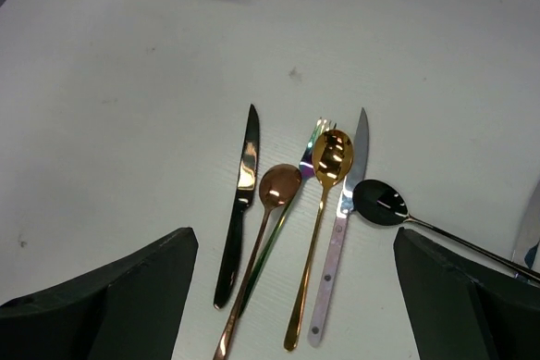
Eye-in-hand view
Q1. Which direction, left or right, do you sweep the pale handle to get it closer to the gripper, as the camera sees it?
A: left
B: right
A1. A: left

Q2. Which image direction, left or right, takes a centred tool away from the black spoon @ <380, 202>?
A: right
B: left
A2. B: left

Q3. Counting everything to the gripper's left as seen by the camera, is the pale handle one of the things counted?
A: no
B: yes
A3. A: no

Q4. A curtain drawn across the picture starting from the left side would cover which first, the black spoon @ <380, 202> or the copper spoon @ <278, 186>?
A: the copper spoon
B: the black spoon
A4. A: the copper spoon

